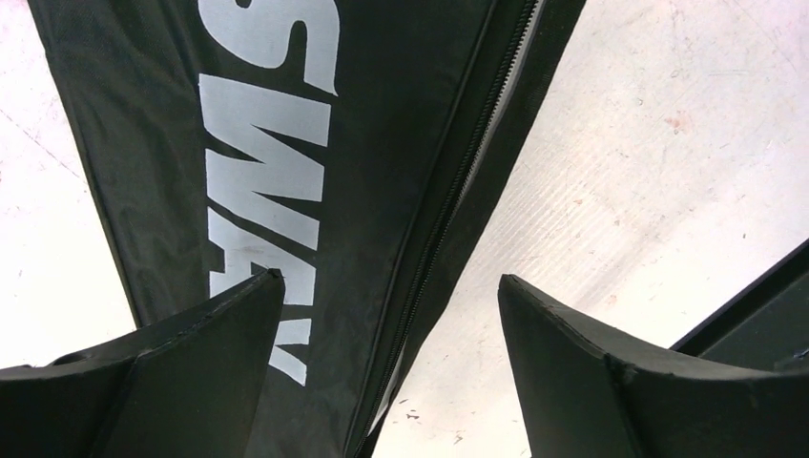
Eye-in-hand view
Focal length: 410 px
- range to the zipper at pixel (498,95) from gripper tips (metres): 0.089
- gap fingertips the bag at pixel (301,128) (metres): 0.072
